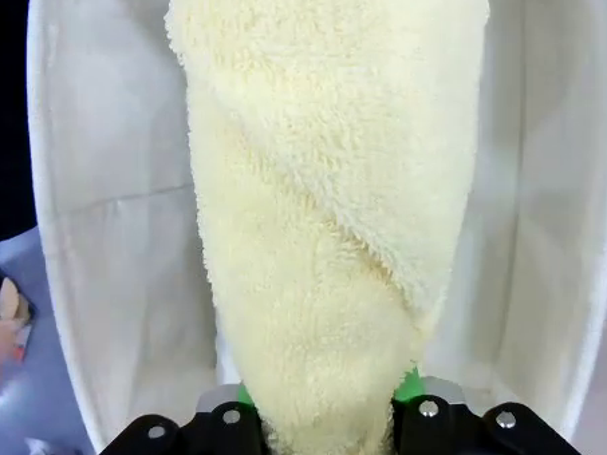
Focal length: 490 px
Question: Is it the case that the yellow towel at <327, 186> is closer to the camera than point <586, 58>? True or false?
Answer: True.

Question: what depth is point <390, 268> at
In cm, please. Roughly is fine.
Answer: Estimated at 10 centimeters.

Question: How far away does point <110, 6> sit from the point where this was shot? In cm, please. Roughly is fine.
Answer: I'd estimate 21 centimeters.

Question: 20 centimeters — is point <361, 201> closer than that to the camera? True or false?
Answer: True.

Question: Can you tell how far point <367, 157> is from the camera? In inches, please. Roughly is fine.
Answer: Roughly 3 inches.

